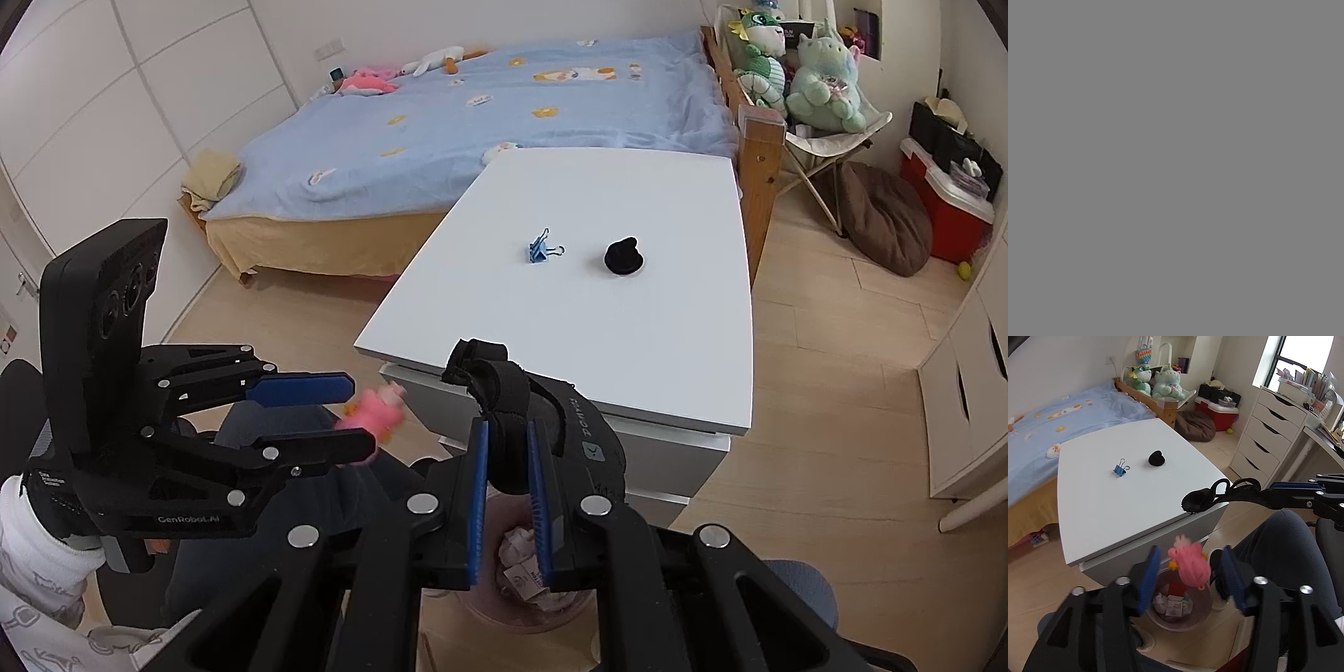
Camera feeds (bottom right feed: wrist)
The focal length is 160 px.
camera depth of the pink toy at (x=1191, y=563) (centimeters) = 11
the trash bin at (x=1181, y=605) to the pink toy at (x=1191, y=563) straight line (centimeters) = 53
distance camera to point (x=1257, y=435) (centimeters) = 85
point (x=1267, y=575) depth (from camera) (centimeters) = 24
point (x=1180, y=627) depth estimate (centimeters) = 39
